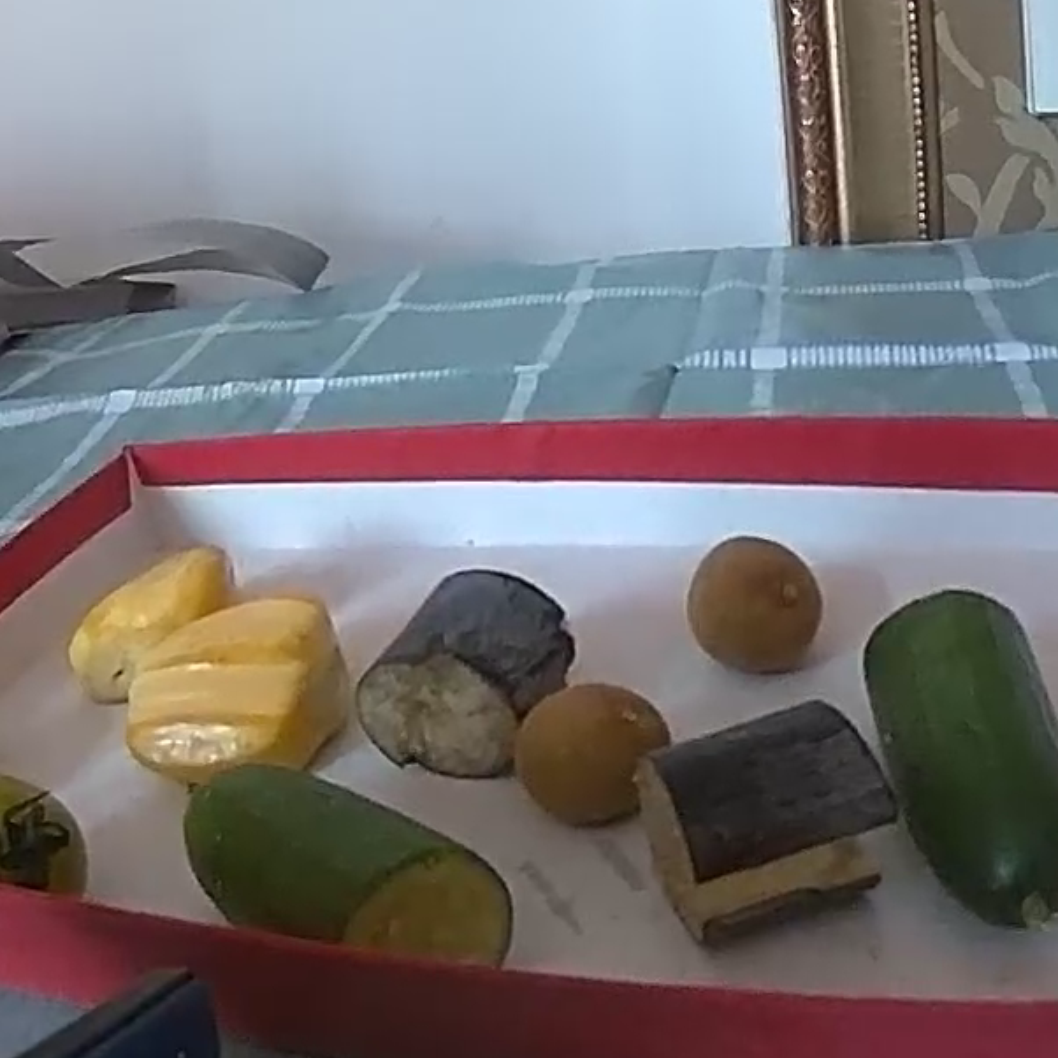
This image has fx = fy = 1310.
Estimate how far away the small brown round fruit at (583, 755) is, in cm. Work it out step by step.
Actual size: about 2.8 cm
Edges: (554, 818), (616, 686)
Apparent size = sqrt((616 - 554)^2 + (818 - 686)^2) = 146 px
Distance = focal length * actual size / apparent size = 1310 * 2.8 / 146 = 25.1 cm
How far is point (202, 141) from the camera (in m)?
0.77
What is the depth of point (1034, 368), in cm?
44.4
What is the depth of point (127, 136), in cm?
77.3
